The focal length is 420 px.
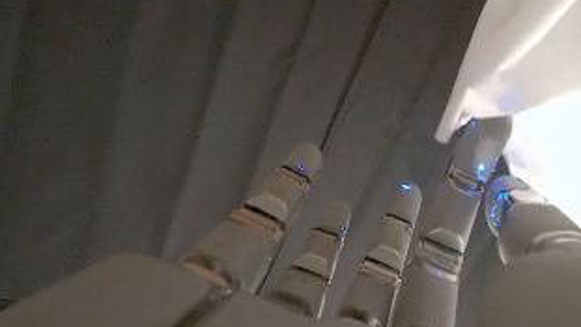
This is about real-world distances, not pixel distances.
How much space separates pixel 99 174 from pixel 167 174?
0.271 feet

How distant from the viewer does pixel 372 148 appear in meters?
0.711

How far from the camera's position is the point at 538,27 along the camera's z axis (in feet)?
0.357

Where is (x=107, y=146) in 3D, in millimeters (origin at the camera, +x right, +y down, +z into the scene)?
(-235, -15, 686)

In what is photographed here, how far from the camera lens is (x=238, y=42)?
0.649 metres

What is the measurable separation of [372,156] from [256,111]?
0.637 ft

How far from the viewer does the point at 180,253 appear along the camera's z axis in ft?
2.453

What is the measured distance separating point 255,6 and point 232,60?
75 millimetres

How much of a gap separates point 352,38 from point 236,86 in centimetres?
18.1

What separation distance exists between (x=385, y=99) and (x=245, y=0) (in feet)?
0.771

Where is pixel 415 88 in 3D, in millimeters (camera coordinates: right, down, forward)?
(207, -116, 682)

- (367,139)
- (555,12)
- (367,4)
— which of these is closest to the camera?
(555,12)

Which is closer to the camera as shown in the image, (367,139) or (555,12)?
(555,12)

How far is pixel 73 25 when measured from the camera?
0.635 metres

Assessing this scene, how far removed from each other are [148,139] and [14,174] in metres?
0.168

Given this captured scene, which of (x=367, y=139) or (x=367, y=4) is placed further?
(x=367, y=139)

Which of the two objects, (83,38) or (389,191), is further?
(389,191)

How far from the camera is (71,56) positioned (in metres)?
0.647

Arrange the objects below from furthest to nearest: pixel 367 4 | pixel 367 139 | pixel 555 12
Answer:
pixel 367 139, pixel 367 4, pixel 555 12

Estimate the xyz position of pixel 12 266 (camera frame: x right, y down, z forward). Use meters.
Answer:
(-0.379, 0.145, 0.738)

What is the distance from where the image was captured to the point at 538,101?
0.367 feet

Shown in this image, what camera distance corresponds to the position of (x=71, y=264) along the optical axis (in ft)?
2.434

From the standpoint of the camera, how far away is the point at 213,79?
66.3 centimetres
